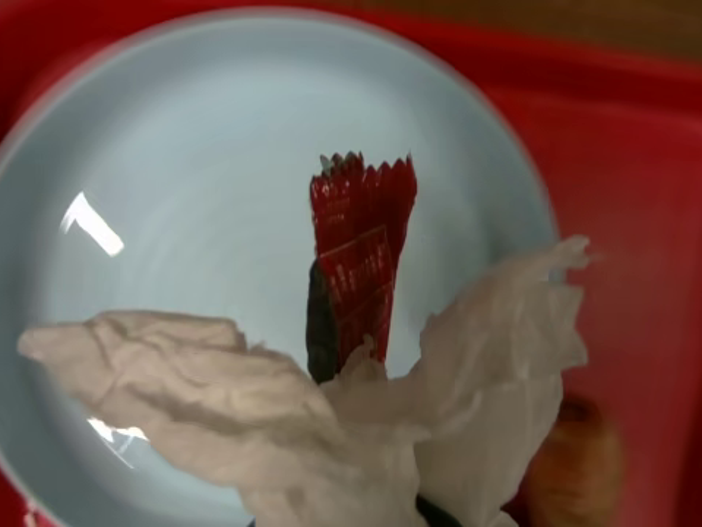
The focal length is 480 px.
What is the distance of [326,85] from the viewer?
139mm

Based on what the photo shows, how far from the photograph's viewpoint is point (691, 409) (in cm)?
20.2

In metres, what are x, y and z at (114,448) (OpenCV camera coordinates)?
(-0.077, 0.061, 0.156)

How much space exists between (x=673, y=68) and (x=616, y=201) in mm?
48

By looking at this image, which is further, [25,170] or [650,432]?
[650,432]

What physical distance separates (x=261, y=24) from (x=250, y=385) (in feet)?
0.310

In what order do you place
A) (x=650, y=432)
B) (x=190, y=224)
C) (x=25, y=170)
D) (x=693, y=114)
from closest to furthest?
(x=25, y=170) → (x=190, y=224) → (x=693, y=114) → (x=650, y=432)

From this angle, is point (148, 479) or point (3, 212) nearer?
point (3, 212)

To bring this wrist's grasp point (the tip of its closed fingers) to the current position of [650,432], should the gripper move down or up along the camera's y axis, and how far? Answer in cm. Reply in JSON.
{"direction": "down", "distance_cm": 3.9}

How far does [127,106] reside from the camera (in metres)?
0.131

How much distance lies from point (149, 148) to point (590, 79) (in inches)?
5.68

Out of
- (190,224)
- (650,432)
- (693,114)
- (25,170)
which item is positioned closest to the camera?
(25,170)

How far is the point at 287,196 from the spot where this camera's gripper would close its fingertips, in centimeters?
8.2

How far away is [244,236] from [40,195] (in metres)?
0.057

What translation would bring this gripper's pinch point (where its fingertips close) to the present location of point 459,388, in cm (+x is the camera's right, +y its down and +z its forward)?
(1.7, -1.3, -1.5)

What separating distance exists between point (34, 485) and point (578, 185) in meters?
0.204

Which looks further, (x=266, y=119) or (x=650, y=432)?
(x=650, y=432)

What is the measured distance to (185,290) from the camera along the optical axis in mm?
152

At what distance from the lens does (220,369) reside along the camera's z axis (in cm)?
7.7

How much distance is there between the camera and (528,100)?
16.3 cm

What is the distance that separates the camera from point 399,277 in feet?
0.535

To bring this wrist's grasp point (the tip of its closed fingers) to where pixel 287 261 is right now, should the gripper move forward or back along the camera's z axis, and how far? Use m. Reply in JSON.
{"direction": "forward", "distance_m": 0.061}

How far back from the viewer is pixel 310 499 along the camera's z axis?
0.061m

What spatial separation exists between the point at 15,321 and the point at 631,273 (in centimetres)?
21.4

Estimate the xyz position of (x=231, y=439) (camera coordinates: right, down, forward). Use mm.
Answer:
(-19, 28, 75)

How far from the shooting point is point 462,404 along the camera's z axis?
79 mm

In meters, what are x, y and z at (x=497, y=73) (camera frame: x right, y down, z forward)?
(0.049, -0.063, 0.155)
